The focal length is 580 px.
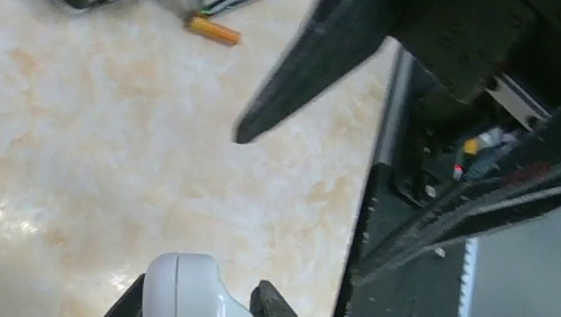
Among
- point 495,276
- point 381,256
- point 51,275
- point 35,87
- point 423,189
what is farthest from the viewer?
point 495,276

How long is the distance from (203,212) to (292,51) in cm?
22.1

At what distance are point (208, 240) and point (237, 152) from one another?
0.075m

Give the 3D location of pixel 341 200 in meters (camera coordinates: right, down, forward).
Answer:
(0.048, 0.035, 0.478)

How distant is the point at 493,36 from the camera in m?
0.199

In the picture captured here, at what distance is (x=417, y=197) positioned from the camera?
20.48 inches

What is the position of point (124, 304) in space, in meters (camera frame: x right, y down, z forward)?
(-0.033, 0.031, 0.116)

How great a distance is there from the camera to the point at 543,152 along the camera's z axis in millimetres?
162

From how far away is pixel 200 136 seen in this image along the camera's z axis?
414 mm

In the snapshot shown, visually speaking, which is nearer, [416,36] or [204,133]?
[416,36]

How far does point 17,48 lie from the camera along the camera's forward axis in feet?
1.150

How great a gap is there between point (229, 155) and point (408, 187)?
0.177 metres

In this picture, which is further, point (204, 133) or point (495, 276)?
point (495, 276)

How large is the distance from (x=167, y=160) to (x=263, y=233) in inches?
3.48

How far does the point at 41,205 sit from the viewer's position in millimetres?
324

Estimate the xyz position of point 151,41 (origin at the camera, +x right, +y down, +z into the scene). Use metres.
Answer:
(-0.094, -0.084, 0.416)

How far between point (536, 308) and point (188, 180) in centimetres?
38.6

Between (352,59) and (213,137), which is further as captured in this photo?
(213,137)

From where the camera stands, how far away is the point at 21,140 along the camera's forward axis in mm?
332

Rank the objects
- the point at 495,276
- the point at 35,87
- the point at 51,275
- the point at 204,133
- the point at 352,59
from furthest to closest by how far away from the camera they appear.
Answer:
the point at 495,276 > the point at 204,133 > the point at 35,87 > the point at 51,275 > the point at 352,59

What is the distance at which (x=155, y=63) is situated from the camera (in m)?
0.412

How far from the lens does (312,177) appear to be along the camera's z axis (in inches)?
18.40

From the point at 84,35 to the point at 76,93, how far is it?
0.150 feet
